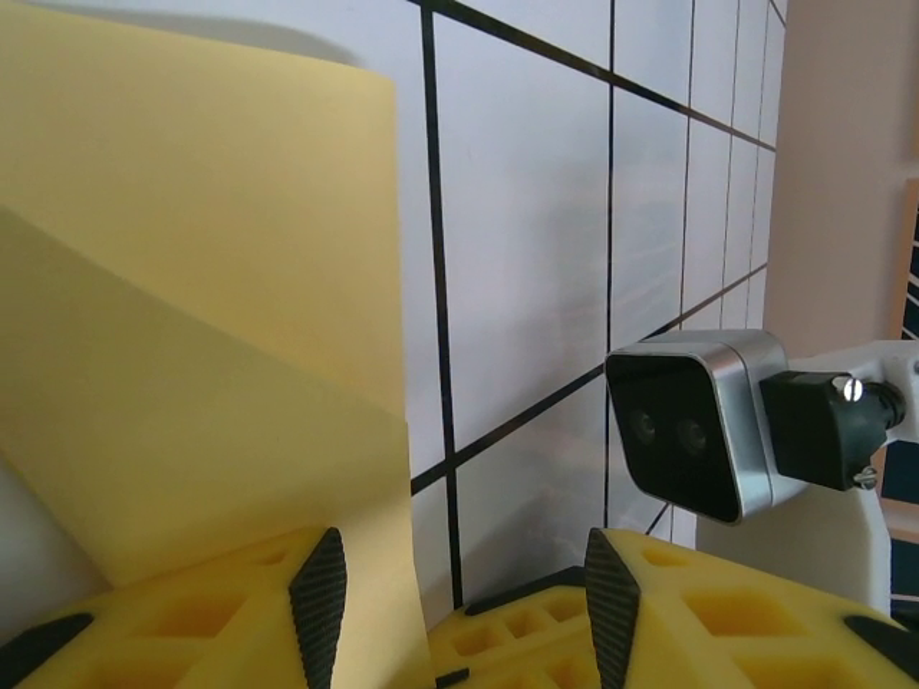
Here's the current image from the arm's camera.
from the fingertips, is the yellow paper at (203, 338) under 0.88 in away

no

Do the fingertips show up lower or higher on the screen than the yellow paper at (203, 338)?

lower

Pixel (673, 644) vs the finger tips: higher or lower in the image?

lower

